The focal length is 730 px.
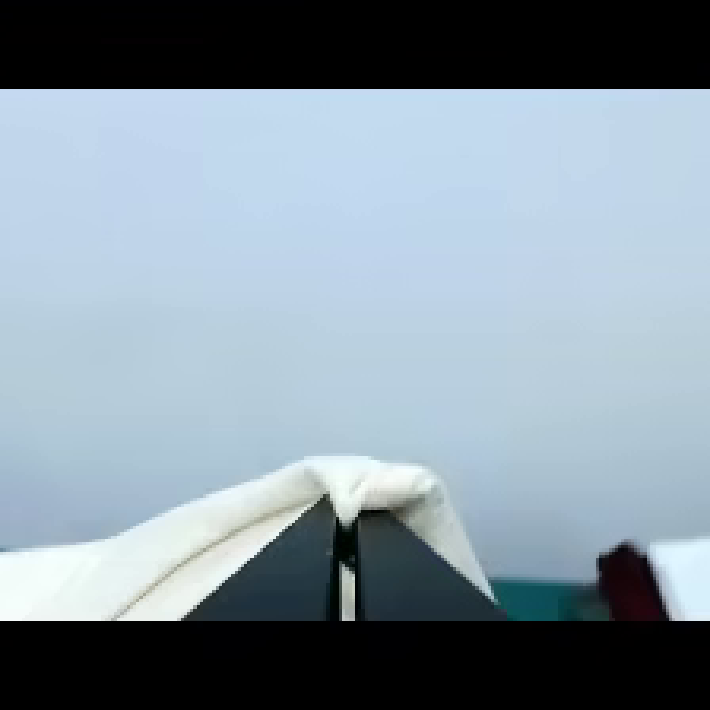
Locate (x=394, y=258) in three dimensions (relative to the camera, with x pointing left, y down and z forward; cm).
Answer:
(-7.2, -11.4, 60.9)

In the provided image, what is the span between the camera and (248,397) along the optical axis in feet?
2.237

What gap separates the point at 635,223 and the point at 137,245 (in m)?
0.407

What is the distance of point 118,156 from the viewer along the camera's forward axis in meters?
0.595

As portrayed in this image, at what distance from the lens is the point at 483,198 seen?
0.578 meters

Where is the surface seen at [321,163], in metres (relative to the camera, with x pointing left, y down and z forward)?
(-0.011, -0.185, 0.581)

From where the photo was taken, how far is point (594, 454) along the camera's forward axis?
2.189ft

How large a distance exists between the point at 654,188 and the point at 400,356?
0.237m

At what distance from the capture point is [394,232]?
60.0cm

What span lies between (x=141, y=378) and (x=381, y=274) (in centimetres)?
24.6

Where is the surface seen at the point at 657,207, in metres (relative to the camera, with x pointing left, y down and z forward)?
(-0.269, -0.144, 0.562)

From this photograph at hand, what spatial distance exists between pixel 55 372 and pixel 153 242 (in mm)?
168

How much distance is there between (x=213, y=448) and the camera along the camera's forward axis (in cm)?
71.0

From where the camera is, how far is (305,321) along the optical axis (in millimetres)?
643

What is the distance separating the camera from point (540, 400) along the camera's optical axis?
649mm

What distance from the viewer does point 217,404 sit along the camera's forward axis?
0.688m

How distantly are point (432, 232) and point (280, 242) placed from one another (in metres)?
0.127

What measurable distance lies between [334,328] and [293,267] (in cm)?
6.5
